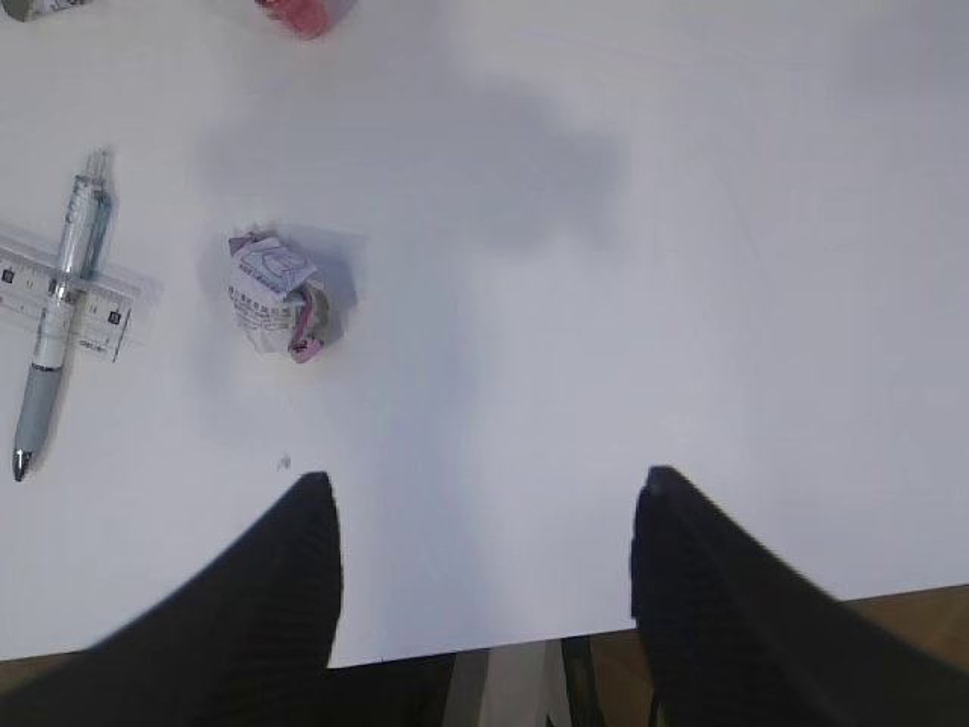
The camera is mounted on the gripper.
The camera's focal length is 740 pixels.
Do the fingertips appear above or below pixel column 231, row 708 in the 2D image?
Above.
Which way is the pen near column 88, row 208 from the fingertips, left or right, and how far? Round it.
16 cm left.
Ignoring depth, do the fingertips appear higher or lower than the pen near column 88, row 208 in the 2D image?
Lower.
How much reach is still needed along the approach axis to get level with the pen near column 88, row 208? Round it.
Approx. 21 cm.
